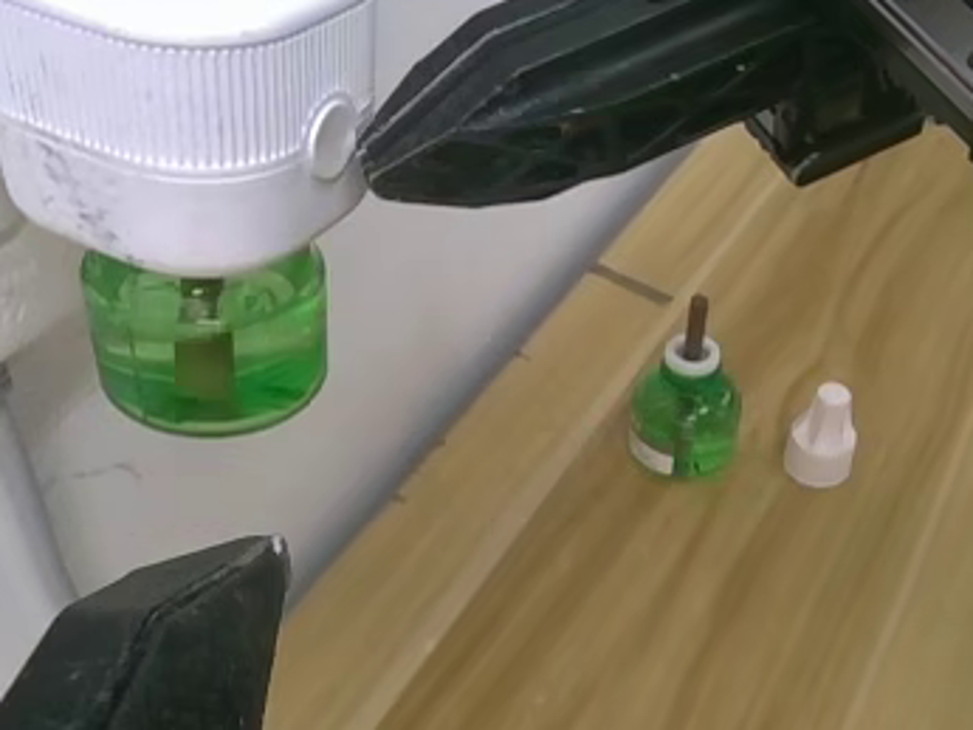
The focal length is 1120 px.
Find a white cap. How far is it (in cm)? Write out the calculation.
Position in the image: (822, 441)
Opposite edges: (813, 485), (835, 386)
Span in the image = sqrt((835 - 813)^2 + (485 - 386)^2) = 101 px
True span ≈ 4.2 cm
Distance from the camera = focal length * true span / span in the image = 1120 * 4.2 / 101 = 46.6 cm
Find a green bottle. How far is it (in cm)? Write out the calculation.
Position in the image: (201, 356)
Opposite edges: (93, 347), (325, 338)
Span in the image = sqrt((325 - 93)^2 + (347 - 338)^2) = 232 px
True span ≈ 3.9 cm
Distance from the camera = focal length * true span / span in the image = 1120 * 3.9 / 232 = 18.8 cm
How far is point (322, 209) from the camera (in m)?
0.171
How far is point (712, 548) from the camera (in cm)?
43.7
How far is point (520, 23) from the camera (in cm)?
17.2
